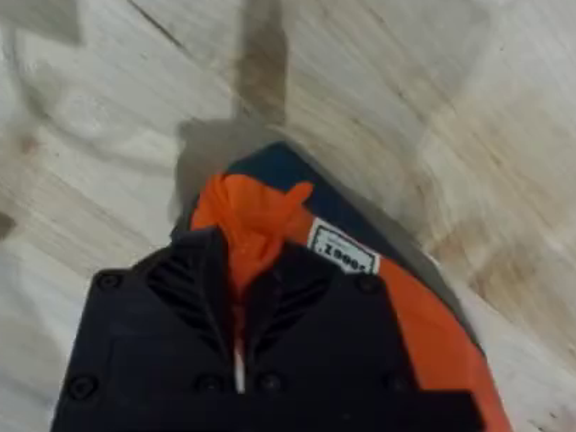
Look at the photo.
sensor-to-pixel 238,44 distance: 21.7 centimeters
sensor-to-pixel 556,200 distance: 27.8 centimeters
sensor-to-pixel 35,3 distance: 19.9 centimeters
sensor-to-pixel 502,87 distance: 24.1 centimeters
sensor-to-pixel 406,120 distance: 24.5 centimeters
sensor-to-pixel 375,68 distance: 22.9 centimeters
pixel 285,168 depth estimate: 23.3 centimeters
